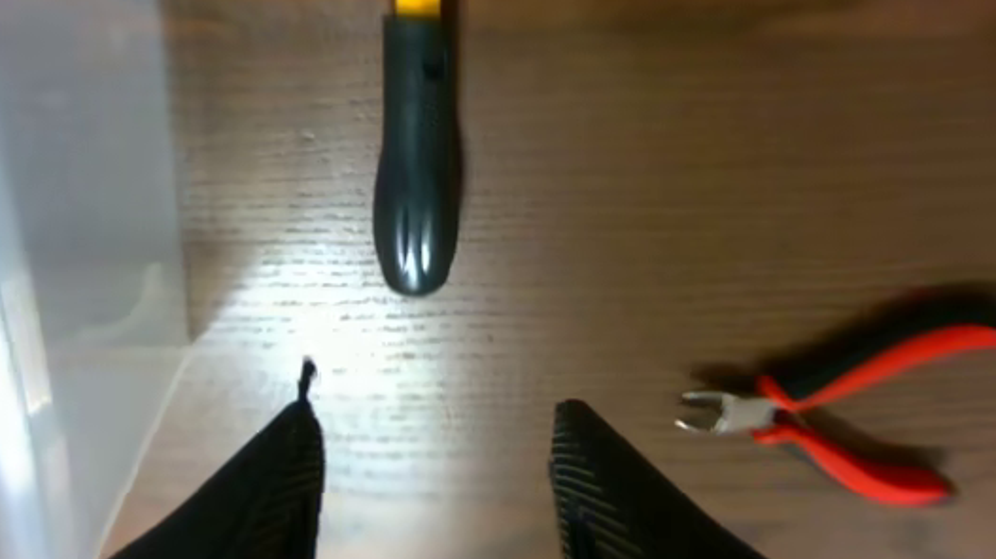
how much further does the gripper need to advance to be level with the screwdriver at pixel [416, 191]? ~0.080 m
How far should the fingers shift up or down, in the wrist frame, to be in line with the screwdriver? 0.012 m up
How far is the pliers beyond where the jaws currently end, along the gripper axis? ~0.090 m
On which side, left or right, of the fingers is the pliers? Right
